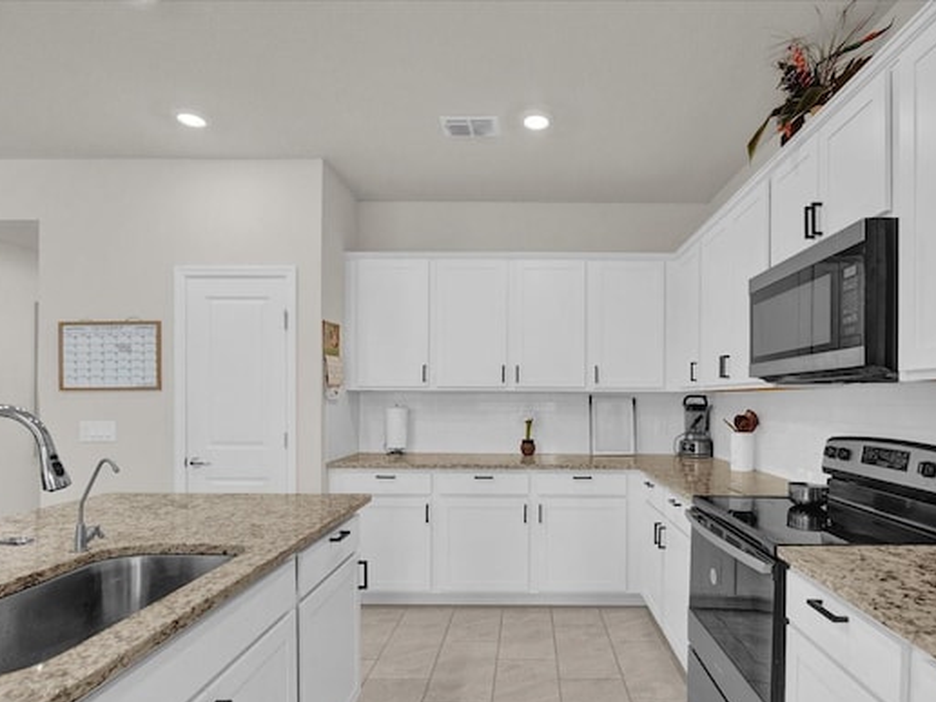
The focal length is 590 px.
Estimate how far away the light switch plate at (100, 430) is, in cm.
365.2
